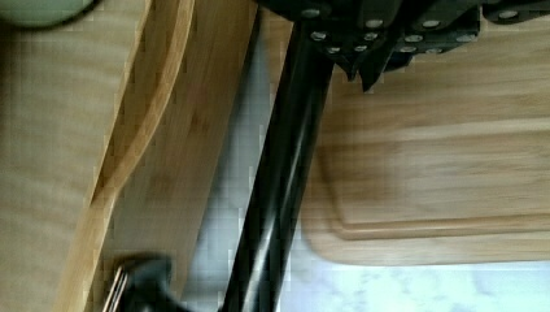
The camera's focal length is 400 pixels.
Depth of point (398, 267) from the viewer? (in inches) Depth: 9.0in.
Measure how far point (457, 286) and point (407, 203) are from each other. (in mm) Roughly 53mm.
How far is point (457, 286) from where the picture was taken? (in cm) Around 22.2cm.
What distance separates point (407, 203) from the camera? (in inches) Depth: 8.8in.
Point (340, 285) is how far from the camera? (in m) Roughly 0.235m.
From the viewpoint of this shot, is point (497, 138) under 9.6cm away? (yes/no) No
